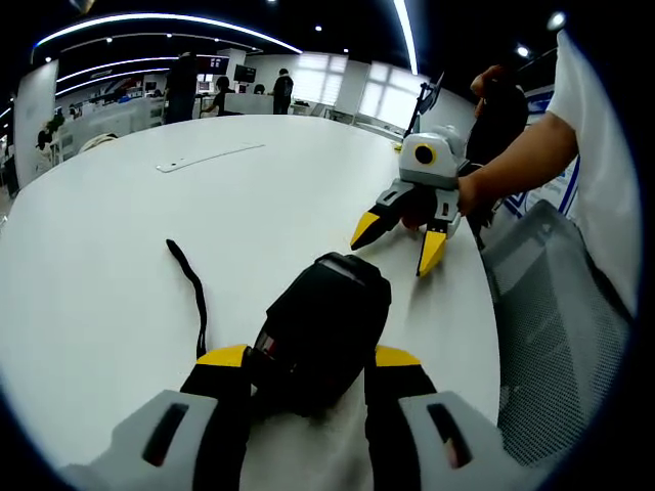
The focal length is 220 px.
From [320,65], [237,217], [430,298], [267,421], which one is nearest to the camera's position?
[267,421]

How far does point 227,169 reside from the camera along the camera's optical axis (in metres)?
0.353

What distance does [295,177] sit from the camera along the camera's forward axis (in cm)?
38.0

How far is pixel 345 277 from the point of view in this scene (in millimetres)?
84

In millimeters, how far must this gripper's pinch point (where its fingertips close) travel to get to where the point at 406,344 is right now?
90

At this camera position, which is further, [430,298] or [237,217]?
[237,217]

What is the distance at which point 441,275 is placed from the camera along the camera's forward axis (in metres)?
0.253

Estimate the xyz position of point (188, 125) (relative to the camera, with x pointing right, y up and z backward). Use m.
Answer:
(-0.539, 0.518, -0.657)

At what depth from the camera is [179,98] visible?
1734 millimetres

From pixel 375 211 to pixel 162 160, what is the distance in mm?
439

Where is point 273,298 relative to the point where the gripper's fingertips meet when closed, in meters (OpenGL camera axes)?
(-0.041, 0.019, -0.056)

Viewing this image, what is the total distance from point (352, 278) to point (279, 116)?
1.422 metres

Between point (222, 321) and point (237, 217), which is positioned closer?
point (222, 321)

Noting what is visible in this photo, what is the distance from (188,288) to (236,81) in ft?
15.346

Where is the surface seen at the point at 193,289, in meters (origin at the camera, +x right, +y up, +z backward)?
(-0.104, -0.033, -0.155)

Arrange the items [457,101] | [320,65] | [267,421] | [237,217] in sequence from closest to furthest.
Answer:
[267,421]
[237,217]
[457,101]
[320,65]

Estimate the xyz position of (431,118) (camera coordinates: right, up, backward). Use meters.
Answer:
(2.703, 3.193, -3.946)

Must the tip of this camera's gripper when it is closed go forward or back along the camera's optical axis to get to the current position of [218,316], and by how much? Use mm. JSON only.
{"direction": "forward", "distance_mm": 29}

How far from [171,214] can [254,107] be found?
2.028 meters

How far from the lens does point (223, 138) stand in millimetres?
518

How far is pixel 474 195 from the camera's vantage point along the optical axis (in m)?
0.257

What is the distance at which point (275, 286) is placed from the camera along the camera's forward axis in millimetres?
181

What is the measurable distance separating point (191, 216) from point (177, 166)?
0.198m

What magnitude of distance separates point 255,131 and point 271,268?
661mm

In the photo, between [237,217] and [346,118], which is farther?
[346,118]

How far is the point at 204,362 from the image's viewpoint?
0.081 m

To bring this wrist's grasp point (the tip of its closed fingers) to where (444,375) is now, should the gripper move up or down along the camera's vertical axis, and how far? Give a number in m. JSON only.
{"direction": "down", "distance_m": 0.051}
